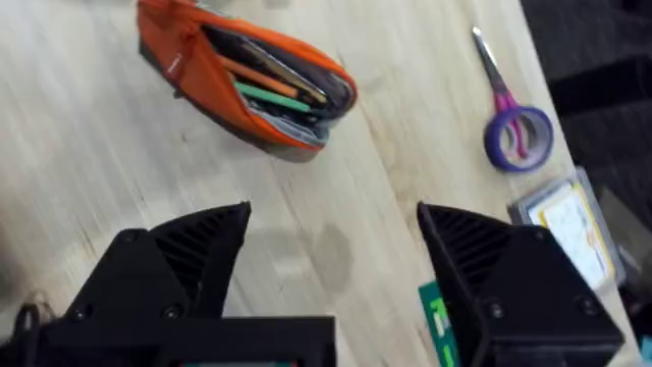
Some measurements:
Question: At what distance from the camera does the spot at (x=377, y=314) appear? In mm, please. Number only.
Answer: 480

Question: Is the spot at (x=466, y=231) out past 100 mm from the camera? Answer yes or no.
Answer: yes

Question: How far off is the spot at (x=346, y=132) from whoever took this picture? In mm, please. Number only.
Answer: 474

